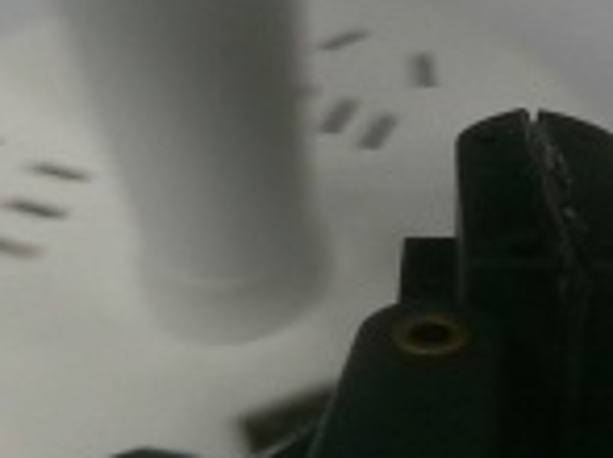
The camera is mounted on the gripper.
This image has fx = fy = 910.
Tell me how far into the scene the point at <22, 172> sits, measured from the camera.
Looks like 127 mm.
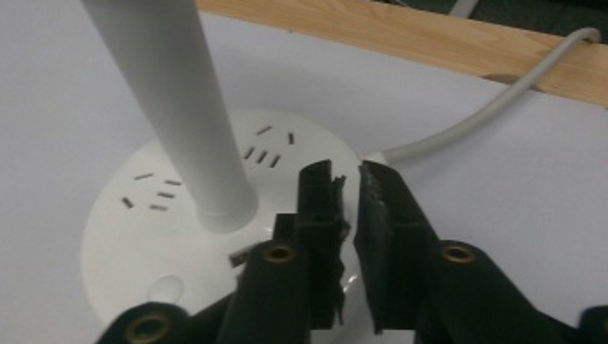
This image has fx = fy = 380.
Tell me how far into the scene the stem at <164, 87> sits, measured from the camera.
Looks like 96 mm.
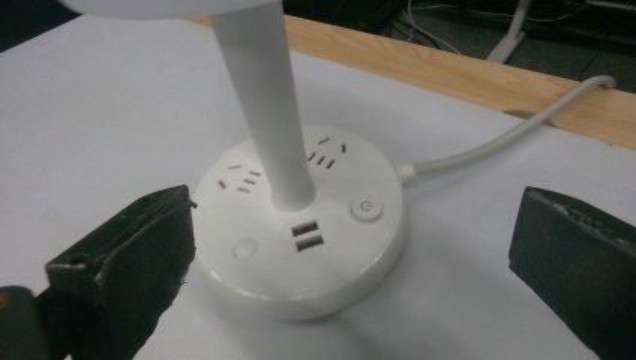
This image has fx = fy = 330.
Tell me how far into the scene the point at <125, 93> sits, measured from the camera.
Looks like 311 mm.
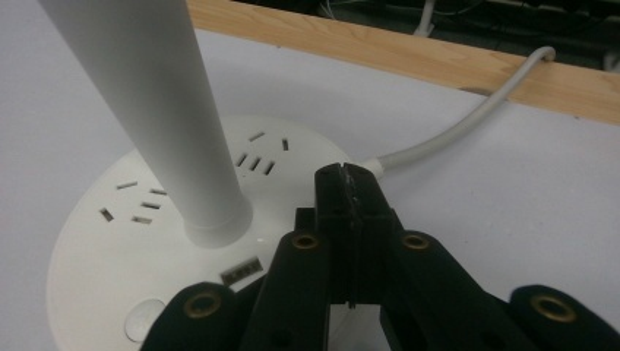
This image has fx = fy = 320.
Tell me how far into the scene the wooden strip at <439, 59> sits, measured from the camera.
Looks like 271 mm.
